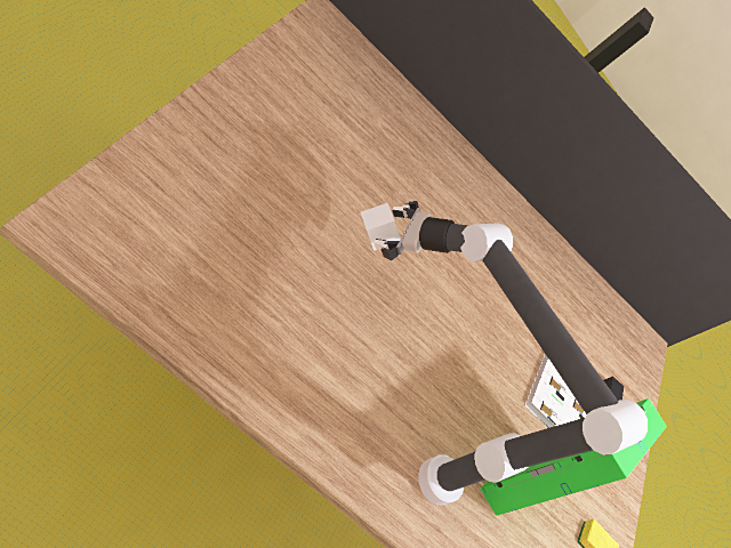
How far away does the point at <629, 488> sit from the point where this was shot (meters)? Answer: 1.66 meters
What distance separates the block at pixel <380, 224> from the camera (meters)? Answer: 1.37 meters
Looking at this photo, what's the depth of the point at <442, 323> (meters)? Answer: 1.54 meters
Which is at a greater distance from the camera, the point at <504, 53> or the point at <131, 26>? Answer: The point at <131, 26>
